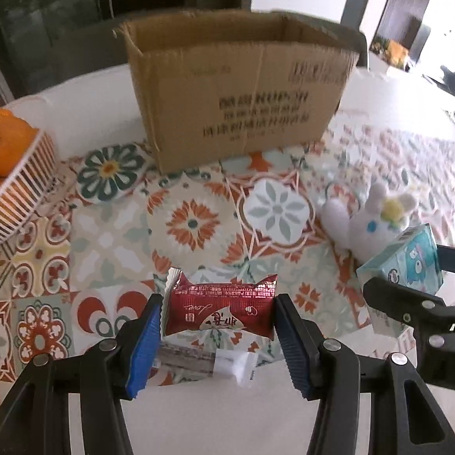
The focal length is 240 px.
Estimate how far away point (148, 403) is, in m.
0.170
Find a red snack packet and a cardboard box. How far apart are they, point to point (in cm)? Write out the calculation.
Red snack packet: at (192, 307), depth ≈ 10.6 cm
Cardboard box: at (225, 84), depth ≈ 17.6 cm
Difference in the image plane ≈ 16.4 cm
Depth difference = 17.6 - 10.6 = 7.0 cm
Distance = sqrt(difference in the image plane^2 + depth difference^2) = sqrt(16.4^2 + 7.0^2) = 17.8 cm
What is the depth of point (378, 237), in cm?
19.6
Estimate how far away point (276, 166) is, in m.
0.283
